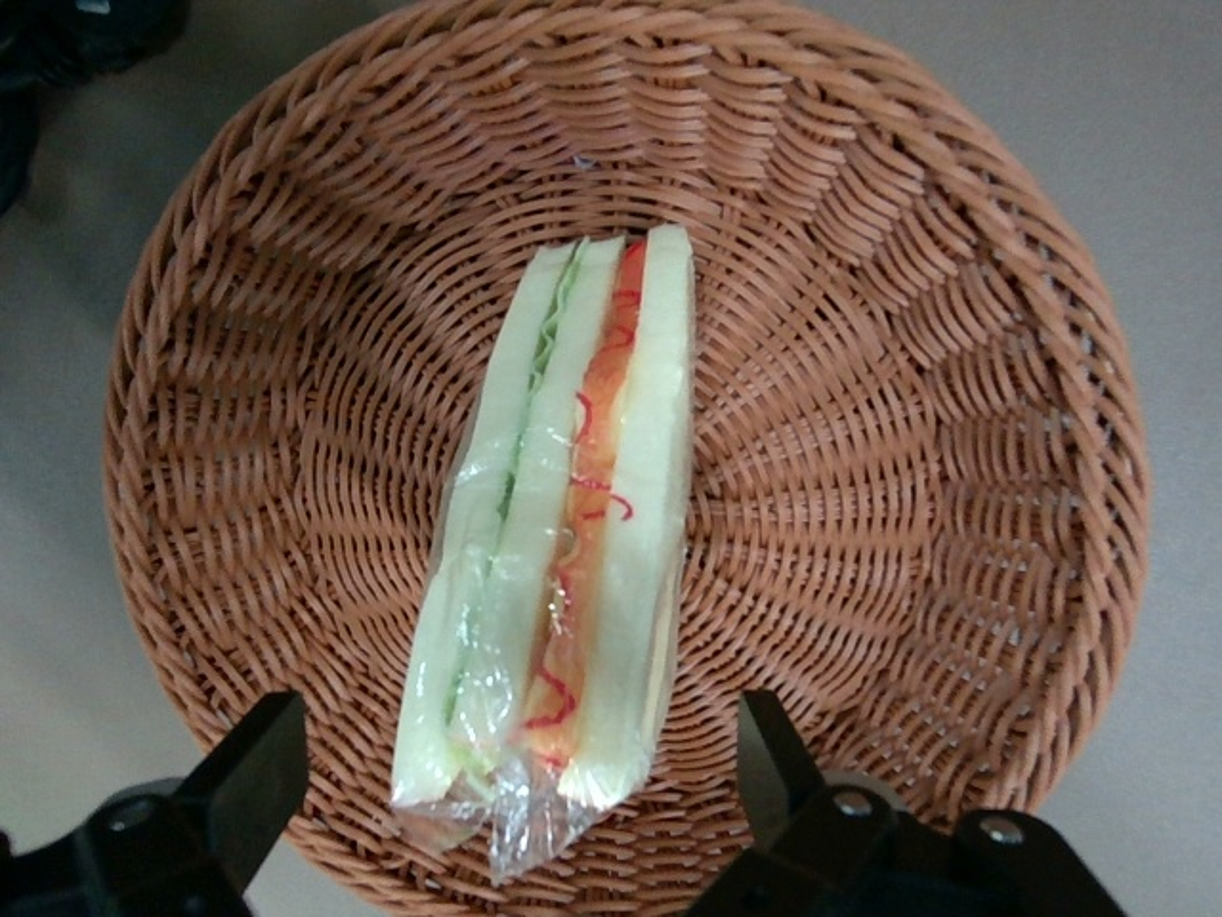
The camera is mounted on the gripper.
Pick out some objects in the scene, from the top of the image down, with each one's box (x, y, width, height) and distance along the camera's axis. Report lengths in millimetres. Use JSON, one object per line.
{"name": "brown wicker basket", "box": [105, 0, 1043, 915], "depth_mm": 231}
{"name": "wrapped sandwich", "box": [391, 225, 302, 652], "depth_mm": 143}

